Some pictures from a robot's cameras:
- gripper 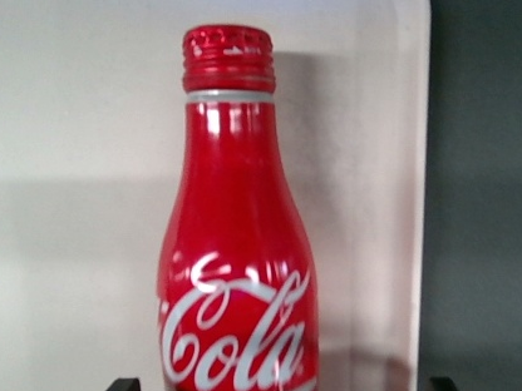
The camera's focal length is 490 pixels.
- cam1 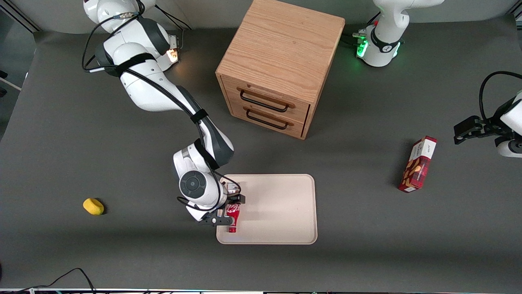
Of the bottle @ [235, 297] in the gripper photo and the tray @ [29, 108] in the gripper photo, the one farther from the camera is the tray.
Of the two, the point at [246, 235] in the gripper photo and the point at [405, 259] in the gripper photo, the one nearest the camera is the point at [246, 235] in the gripper photo.
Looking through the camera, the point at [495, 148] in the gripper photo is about 17.4 cm away.
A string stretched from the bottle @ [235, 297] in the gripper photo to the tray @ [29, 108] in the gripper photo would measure 12.7 cm.
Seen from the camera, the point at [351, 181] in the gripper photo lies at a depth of 18.3 cm.
